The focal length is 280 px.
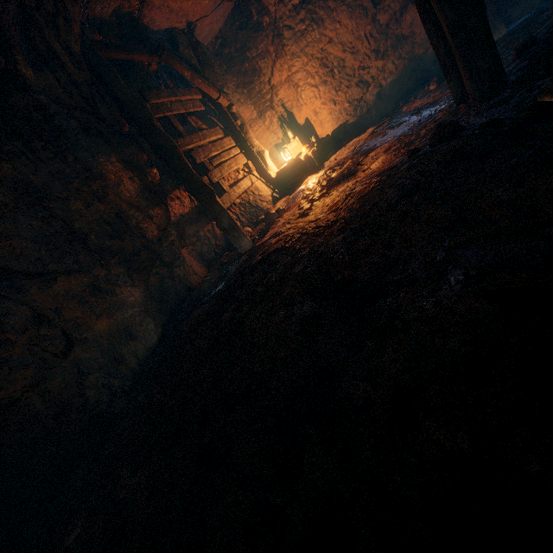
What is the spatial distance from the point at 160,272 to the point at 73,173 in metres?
1.87

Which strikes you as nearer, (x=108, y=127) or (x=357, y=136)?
(x=108, y=127)

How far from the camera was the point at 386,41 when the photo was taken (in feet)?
23.2

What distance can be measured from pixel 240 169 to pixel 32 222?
191 inches

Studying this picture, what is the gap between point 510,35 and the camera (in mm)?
4996

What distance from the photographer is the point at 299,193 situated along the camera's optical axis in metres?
6.03

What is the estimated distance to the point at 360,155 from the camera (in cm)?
507

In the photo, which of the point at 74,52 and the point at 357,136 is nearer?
the point at 74,52

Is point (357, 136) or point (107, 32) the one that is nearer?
point (107, 32)

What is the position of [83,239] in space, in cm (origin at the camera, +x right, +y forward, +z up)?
(-272, 389, 52)

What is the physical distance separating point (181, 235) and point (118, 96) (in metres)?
2.44

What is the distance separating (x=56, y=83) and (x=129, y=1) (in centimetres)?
234

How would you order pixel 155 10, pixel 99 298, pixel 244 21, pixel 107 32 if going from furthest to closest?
pixel 244 21 → pixel 155 10 → pixel 107 32 → pixel 99 298

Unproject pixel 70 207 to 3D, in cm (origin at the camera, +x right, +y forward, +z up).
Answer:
(-287, 385, 96)

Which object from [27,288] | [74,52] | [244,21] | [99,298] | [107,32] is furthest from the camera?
[244,21]

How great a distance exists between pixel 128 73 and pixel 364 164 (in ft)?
16.3

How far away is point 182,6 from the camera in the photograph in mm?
5883

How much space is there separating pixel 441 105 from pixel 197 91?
5341 mm

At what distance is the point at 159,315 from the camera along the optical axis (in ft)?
15.2

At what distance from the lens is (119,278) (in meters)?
4.22

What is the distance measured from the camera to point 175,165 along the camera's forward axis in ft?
15.6

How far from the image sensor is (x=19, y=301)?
9.78ft

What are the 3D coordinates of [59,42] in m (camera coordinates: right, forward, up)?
(-3.06, 3.89, 3.29)
